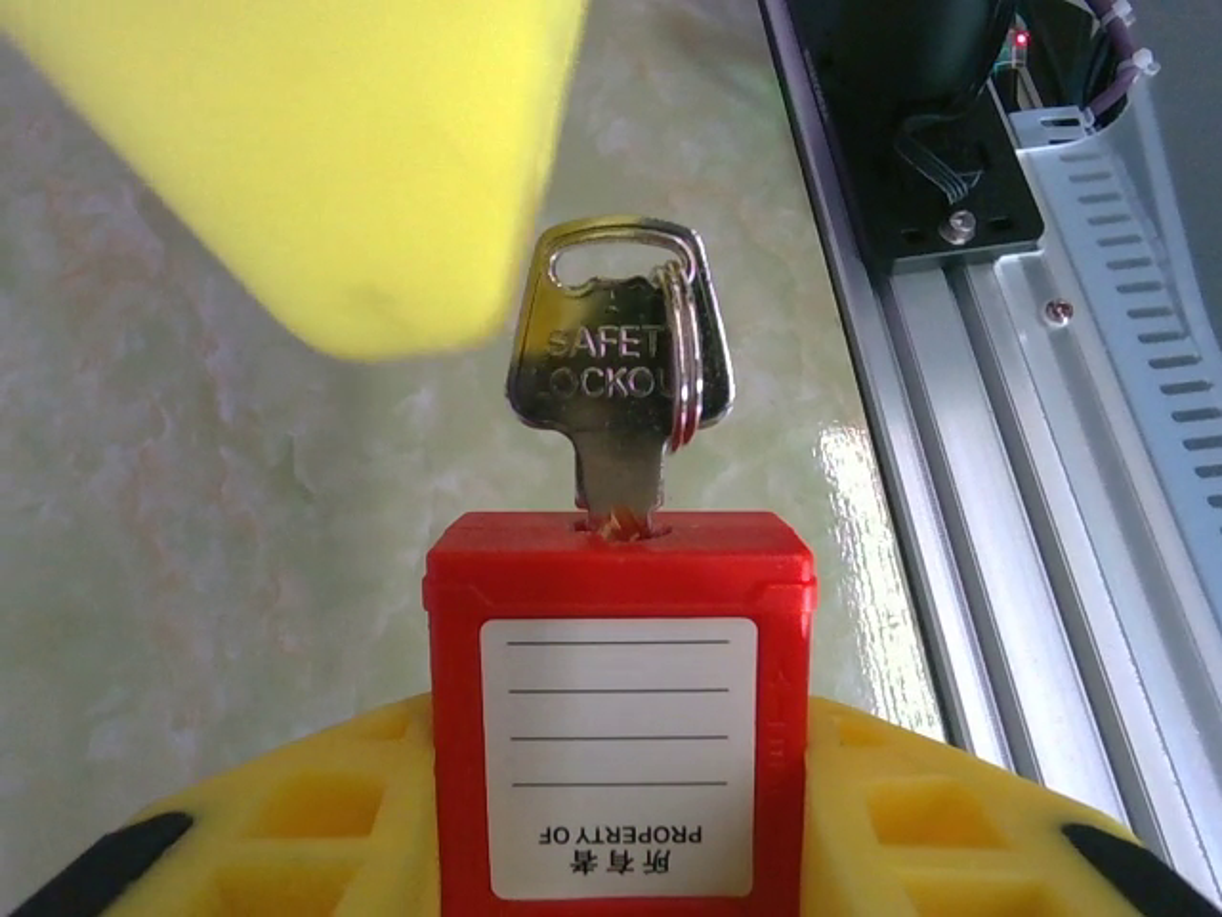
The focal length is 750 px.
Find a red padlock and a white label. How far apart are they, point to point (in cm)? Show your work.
Red padlock: at (621, 682), depth ≈ 7.3 cm
White label: at (617, 721), depth ≈ 7.3 cm
Offset across the image ≈ 0.4 cm
Depth offset = 7.3 - 7.3 = 0.0 cm
Distance = sqrt(offset across the image^2 + depth offset^2) = sqrt(0.4^2 + 0.0^2) = 0.4 cm
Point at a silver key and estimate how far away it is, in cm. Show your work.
Pixel: (621, 362)
Edges: (619, 218), (619, 511)
Apparent span = 511 - 218 = 293 px
True span ≈ 3.1 cm
Distance from the camera = focal length * true span / apparent span = 750 * 3.1 / 293 = 7.9 cm
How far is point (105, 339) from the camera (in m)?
0.312
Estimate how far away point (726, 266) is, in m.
0.306
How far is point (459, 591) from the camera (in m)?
0.072
